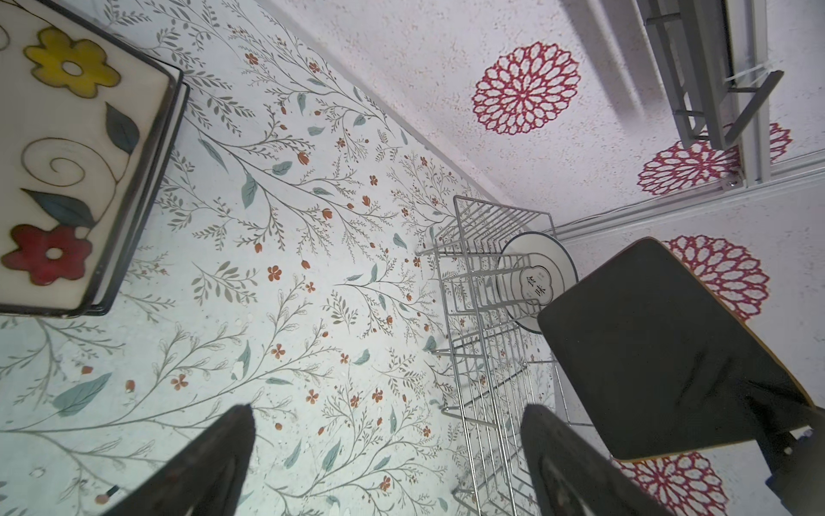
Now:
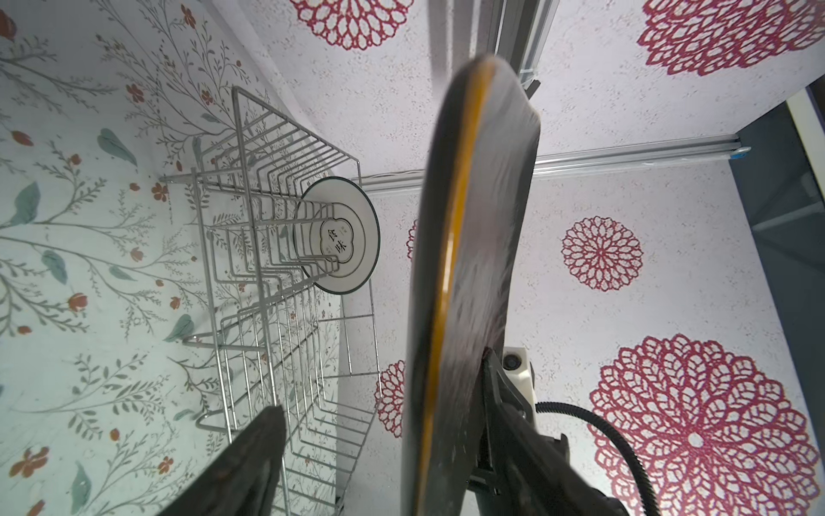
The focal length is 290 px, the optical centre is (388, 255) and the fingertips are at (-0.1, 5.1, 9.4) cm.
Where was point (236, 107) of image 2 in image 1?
[455, 206]
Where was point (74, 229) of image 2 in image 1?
[387, 284]
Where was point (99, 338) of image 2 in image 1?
[396, 340]
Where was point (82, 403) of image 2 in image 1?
[392, 374]
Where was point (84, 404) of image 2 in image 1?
[393, 374]
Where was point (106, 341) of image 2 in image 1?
[399, 343]
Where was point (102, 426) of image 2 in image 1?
[399, 390]
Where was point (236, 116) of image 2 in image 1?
[456, 210]
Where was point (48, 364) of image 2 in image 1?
[381, 349]
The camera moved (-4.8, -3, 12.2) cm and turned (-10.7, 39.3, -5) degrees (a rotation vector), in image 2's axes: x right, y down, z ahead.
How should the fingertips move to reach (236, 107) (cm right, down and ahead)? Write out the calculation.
Match in image 1: (455, 206)
Lens distortion: small, but non-square pixels can throw off triangulation
Depth by eye ≈ 22.7 cm
Right of the camera ≈ -11.9 cm
Down from the camera ≈ -10.9 cm
From the fingertips = (right, down, depth) − fingertips = (-11.9, -10.9, 22.7) − (-0.1, 5.1, 9.4) = (-11.8, -16.0, 13.3) cm
Is that point where the fingertips would close? no
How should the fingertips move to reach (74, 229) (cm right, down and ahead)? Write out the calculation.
Match in image 1: (387, 284)
Lens distortion: small
Without the rotation = (387, 284) rotated by (10.7, -39.3, 5) degrees = (148, 217)
Parallax in x = 148 − 74 = 74 px
Pixels from centre = 148 − 388 = -240 px
Depth = (focal length × move right − pixels from centre × move ahead) ÷ parallax = (290 × (-4.8) − (-240) × 12.2) ÷ 74 = (-1392 − (-2928)) ÷ 74 = 1536 ÷ 74 = 20.8 cm
Right of the camera = (x − centre x) × depth ÷ focal length = (74 − 388) × 20.8 ÷ 290 = -22.5 cm
Down from the camera = (y − centre y) × depth ÷ focal length = (229 − 255) × 20.8 ÷ 290 = -1.9 cm
From the fingertips = (right, down, depth) − fingertips = (-22.5, -1.9, 20.8) − (-0.1, 5.1, 9.4) = (-22.4, -7.0, 11.4) cm
Is that point where the fingertips would close? no
